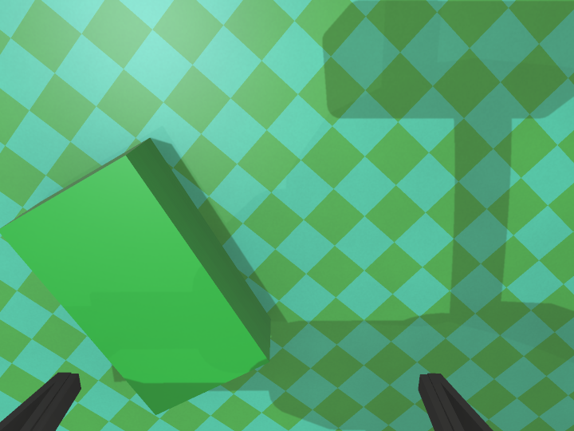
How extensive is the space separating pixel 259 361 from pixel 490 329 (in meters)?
0.086

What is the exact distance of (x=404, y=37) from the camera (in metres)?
0.127

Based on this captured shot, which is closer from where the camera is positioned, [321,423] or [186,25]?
[186,25]

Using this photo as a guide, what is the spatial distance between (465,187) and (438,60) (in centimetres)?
4.1

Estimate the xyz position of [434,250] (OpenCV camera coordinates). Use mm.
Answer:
(50, 12, 151)

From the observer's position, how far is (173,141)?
0.136 metres

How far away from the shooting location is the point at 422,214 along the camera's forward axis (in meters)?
0.146

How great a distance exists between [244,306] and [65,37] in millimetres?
93

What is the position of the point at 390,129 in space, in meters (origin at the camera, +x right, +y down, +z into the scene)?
(0.031, -0.026, 0.136)

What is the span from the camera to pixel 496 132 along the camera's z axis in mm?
137

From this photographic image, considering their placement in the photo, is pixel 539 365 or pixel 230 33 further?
pixel 539 365

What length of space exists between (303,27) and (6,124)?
92 millimetres

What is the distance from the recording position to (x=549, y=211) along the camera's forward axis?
14.6 centimetres

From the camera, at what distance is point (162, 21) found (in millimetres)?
125

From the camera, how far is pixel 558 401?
0.175m

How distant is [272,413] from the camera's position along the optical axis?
0.573 ft
